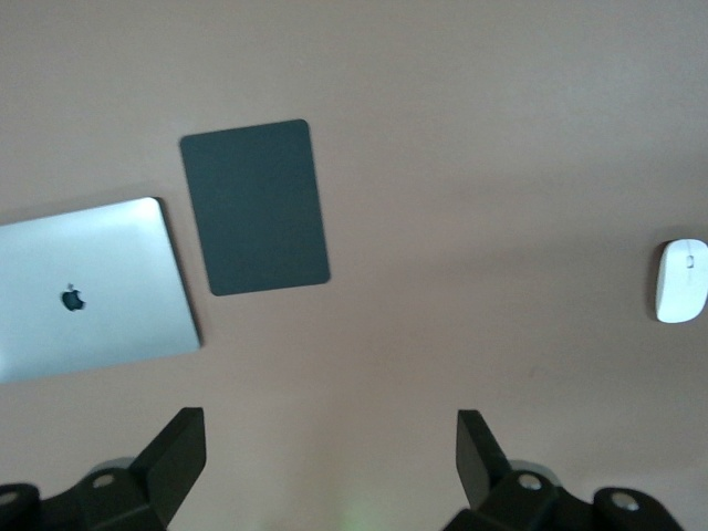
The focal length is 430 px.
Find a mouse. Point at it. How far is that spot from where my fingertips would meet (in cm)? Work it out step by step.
Where the fingertips would meet: at (330, 432), depth ≈ 16.4 cm
Mouse: at (680, 281), depth ≈ 54.0 cm
Forward = object depth - fingertip depth = 54.0 - 16.4 = 37.6 cm
Right of the fingertips ≈ 42.1 cm
Down from the fingertips ≈ -4.8 cm
Straight-line distance = √(forward² + right² + down²) = √(37.6² + 42.1² + (-4.8)²) = 56.6 cm
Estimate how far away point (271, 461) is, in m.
0.63
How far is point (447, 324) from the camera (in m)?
0.58
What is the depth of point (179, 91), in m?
0.51
